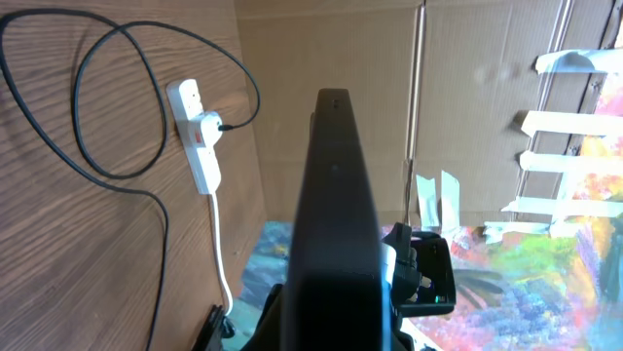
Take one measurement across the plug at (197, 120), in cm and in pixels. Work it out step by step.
Real size ≈ 20.1 cm
Edges: (184, 80), (219, 184)
Apparent size = sqrt((219 - 184)^2 + (184 - 80)^2) = 110 px
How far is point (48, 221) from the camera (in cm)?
29.9
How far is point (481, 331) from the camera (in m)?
1.141
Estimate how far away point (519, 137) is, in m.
0.808
